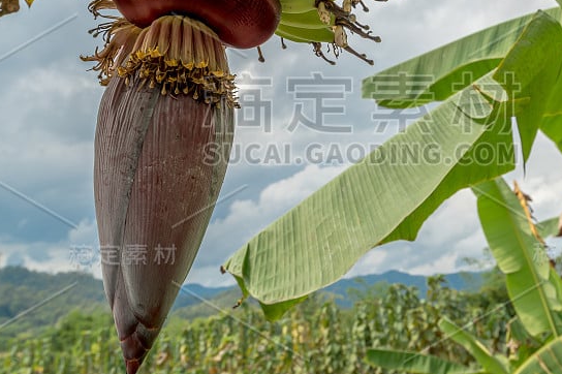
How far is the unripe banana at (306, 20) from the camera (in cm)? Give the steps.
Endpoints: (279, 23), (320, 18)
Physical span ~ 4.7 cm
Span in the image = sqrt((320 - 279)**2 + (23 - 18)**2) = 41 px
Focal length ~ 530 px
Distance from the camera = focal length * physical span / span in the image = 530 * 4.7 / 41 = 60.8 cm
